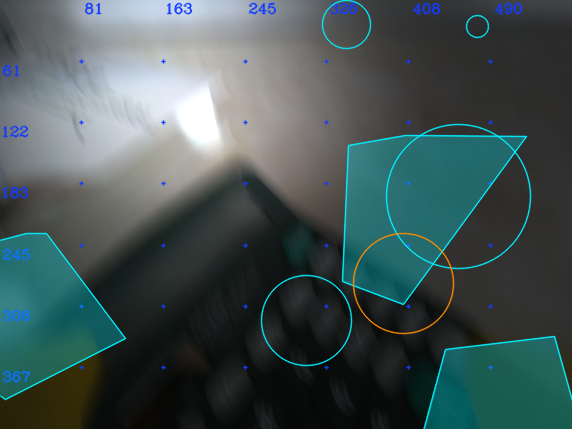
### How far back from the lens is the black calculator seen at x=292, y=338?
14.1 centimeters

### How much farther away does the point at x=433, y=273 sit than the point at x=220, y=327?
4.7 centimeters

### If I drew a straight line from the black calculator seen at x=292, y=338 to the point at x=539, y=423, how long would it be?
8.5 centimeters

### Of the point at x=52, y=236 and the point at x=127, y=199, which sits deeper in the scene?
the point at x=127, y=199

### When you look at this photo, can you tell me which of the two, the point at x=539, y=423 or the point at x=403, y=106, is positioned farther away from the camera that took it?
the point at x=403, y=106

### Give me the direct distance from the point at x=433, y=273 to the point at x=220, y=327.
11.1 centimeters

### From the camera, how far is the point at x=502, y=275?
18.6 centimeters

